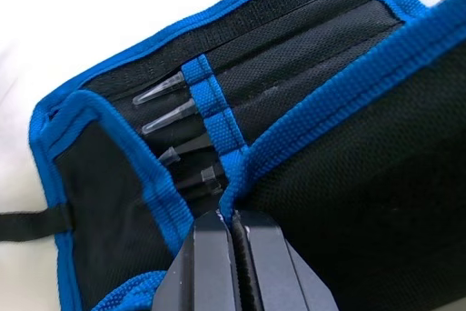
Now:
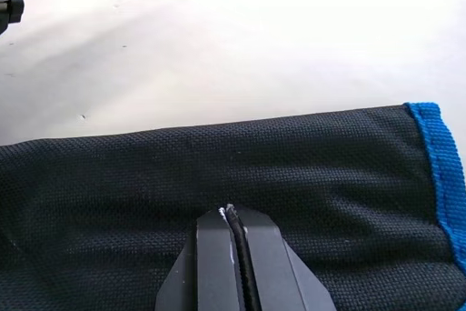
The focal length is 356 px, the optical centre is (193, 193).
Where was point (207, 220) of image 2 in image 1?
on the gripper
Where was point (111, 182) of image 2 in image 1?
hidden
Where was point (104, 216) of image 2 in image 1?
hidden
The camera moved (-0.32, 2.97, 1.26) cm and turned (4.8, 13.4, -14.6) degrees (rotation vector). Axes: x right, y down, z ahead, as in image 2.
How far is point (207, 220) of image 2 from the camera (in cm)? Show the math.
Match in image 1: it moves with the camera, so can't triangulate
Estimated depth ≈ 8.5 cm
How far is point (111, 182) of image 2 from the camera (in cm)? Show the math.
Match in image 1: hidden, so can't triangulate
Estimated depth ≈ 11.4 cm
